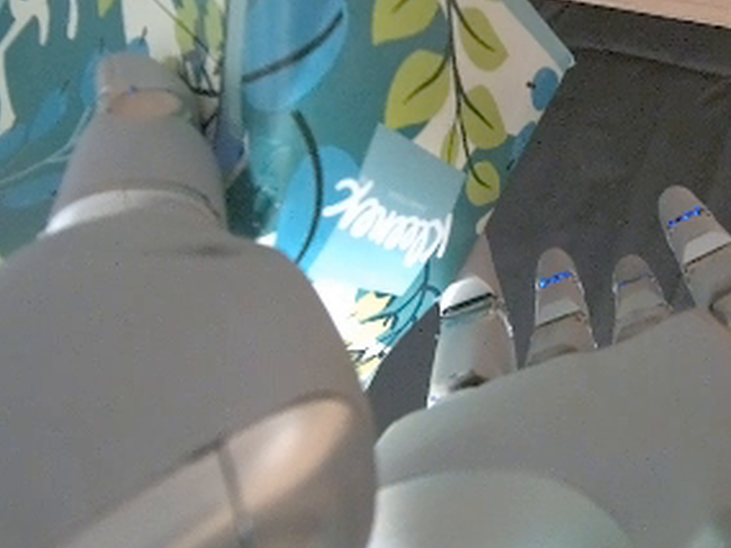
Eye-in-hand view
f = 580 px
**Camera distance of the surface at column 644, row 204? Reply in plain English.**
From the lens, the surface at column 644, row 204 is about 61.1cm away.

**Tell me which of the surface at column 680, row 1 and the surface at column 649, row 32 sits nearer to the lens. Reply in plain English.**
Comparing the surface at column 680, row 1 and the surface at column 649, row 32, the smaller distance from the camera belongs to the surface at column 680, row 1.

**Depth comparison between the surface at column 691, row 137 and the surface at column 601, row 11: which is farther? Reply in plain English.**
Between the surface at column 691, row 137 and the surface at column 601, row 11, the object deeper in the scene is the surface at column 601, row 11.

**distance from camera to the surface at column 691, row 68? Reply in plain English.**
The surface at column 691, row 68 appears at a camera distance of 57.2cm.

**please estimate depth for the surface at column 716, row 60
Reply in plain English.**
In this image, the depth of the surface at column 716, row 60 is roughly 55.0cm.

